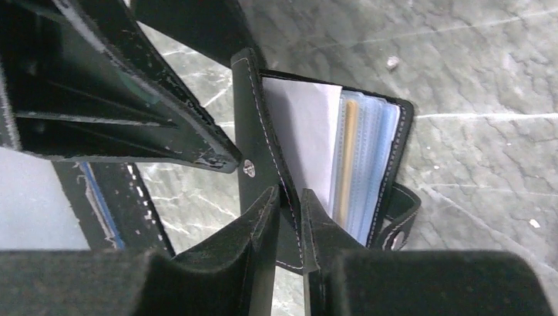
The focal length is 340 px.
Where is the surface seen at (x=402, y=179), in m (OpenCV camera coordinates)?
(0.065, 0.011, 0.171)

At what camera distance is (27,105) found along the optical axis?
112 millimetres

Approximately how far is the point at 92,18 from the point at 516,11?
0.504ft

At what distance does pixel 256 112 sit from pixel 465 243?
0.398 feet

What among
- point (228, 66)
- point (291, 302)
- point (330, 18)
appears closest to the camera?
point (330, 18)

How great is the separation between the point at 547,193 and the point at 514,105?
4.1cm

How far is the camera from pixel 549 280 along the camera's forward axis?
5.65 inches

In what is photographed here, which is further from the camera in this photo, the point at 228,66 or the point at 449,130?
the point at 228,66

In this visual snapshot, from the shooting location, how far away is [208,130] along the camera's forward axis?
13.3 centimetres

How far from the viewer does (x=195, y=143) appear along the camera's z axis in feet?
0.461

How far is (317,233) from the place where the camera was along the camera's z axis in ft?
0.300

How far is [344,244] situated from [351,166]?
85 mm

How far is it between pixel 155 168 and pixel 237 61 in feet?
0.481

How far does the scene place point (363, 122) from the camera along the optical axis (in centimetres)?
15.8

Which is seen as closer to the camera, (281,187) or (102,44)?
(102,44)

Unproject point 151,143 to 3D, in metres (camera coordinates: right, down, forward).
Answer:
(-0.053, -0.006, 0.143)

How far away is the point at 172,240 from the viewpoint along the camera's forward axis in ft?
0.942

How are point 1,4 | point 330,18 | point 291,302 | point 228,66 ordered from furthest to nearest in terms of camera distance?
1. point 291,302
2. point 228,66
3. point 330,18
4. point 1,4

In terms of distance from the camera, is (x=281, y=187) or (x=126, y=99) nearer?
(x=126, y=99)

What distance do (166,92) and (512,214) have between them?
15.7 centimetres

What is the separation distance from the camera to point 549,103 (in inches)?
5.11

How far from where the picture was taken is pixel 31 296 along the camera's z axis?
32 mm

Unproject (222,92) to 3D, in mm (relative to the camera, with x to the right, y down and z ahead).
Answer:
(-37, -43, 223)
